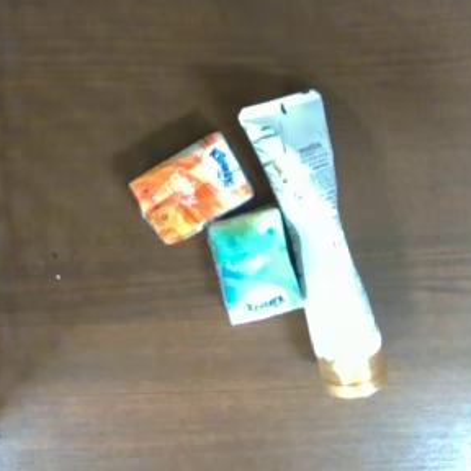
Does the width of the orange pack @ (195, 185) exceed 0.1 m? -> no
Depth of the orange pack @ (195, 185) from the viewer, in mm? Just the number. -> 373
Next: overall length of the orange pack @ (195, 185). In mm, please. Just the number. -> 76
